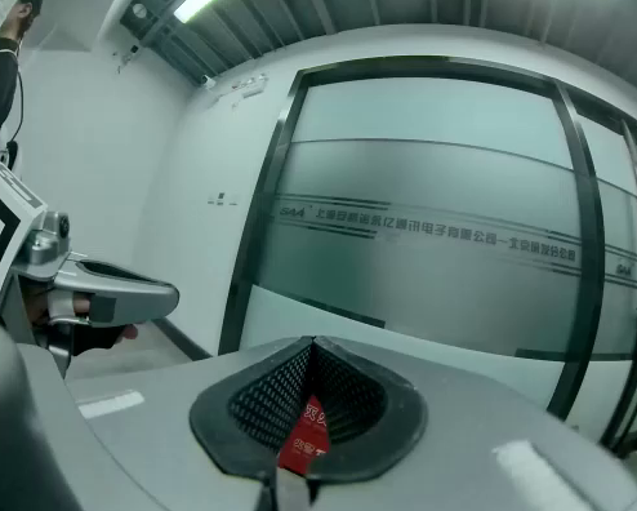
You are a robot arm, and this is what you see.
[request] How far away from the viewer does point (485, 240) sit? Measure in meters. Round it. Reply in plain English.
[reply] The range from the camera to point (485, 240) is 0.77 meters.
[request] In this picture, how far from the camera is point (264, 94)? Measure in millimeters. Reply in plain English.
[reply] From the lens, point (264, 94) is about 1392 millimeters away.
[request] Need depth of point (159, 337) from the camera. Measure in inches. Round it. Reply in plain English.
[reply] The camera sees point (159, 337) at a depth of 59 inches.
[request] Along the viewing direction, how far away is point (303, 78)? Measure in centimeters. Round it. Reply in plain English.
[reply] The range from the camera to point (303, 78) is 123 centimeters.
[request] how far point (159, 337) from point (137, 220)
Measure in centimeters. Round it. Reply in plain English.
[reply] The distance separating point (159, 337) and point (137, 220) is roughly 165 centimeters.
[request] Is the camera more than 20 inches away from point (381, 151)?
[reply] Yes.
